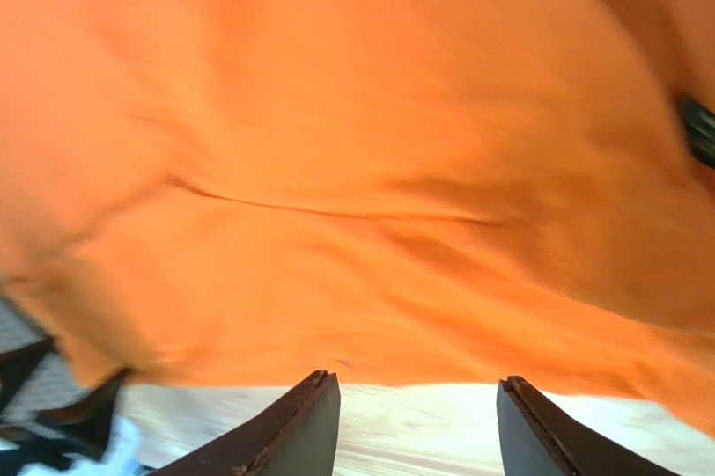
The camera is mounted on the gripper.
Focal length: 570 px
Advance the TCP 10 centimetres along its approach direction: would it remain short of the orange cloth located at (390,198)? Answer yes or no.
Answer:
no
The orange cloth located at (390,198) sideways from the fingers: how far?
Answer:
left by 0.9 centimetres
